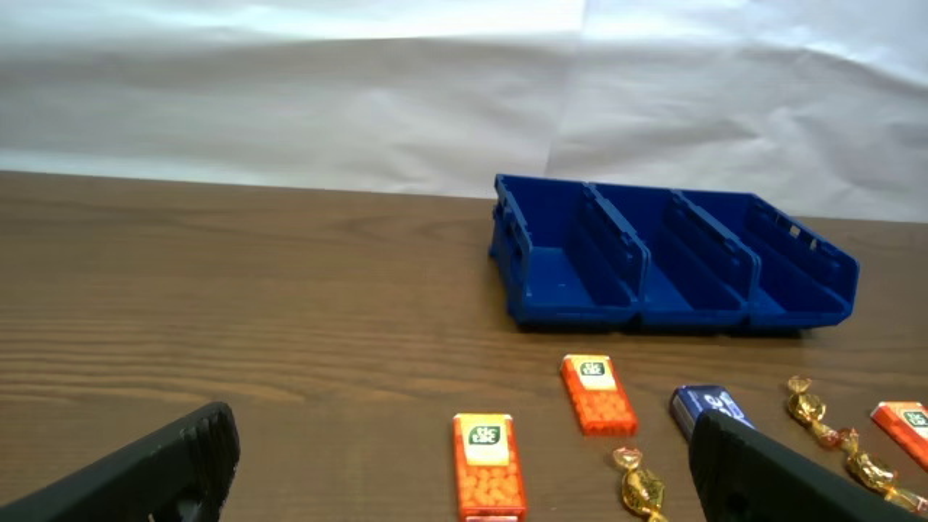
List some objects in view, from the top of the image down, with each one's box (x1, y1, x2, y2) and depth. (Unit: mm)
- blue plastic bin: [490, 175, 647, 326], 509 mm
- blue plastic bin: [593, 184, 760, 326], 445 mm
- blue plastic bin: [684, 191, 858, 328], 442 mm
- orange tic tac box: [561, 355, 638, 436], 322 mm
- gold wrapped candy: [787, 376, 928, 513], 340 mm
- dark blue small box: [670, 384, 754, 441], 321 mm
- orange tic tac box: [452, 413, 526, 522], 267 mm
- gold wrapped candy: [612, 448, 667, 522], 269 mm

